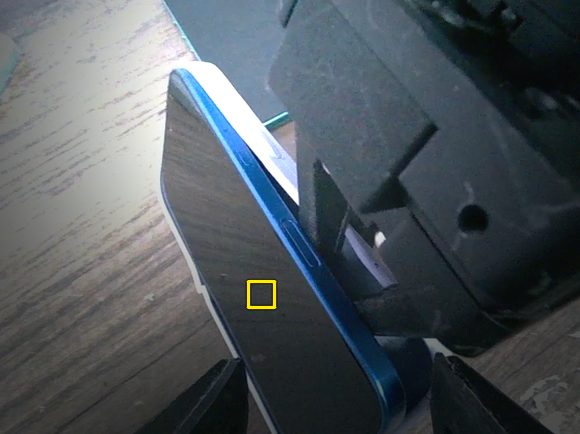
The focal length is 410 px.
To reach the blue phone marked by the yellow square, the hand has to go left.
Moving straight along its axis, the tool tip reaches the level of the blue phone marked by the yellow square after 4 centimeters.
